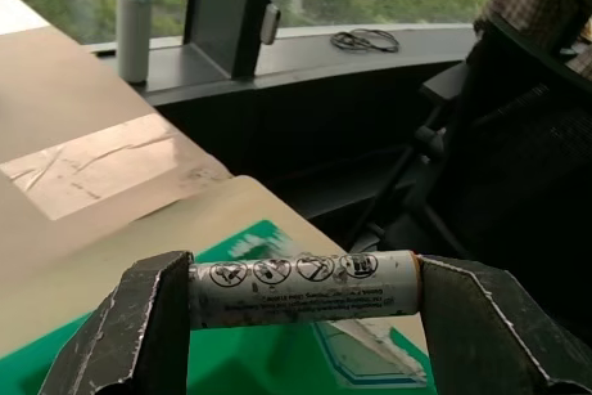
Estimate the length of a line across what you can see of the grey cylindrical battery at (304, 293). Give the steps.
Actual span ≈ 1.4 cm
Endpoints: (302, 256), (307, 321)
Span in pixels = √((307 - 302)² + (321 - 256)²) = 65 px
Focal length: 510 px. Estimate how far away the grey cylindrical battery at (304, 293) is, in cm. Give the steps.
Depth = focal length × actual span / span in pixels = 510 × 1.4 / 65 = 11.0 cm
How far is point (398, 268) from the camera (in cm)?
10.5
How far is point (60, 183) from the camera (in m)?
0.28
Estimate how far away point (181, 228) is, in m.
0.27
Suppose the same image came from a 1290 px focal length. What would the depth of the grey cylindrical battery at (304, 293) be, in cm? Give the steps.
Depth = focal length × actual span / span in pixels = 1290 × 1.4 / 65 = 27.8 cm
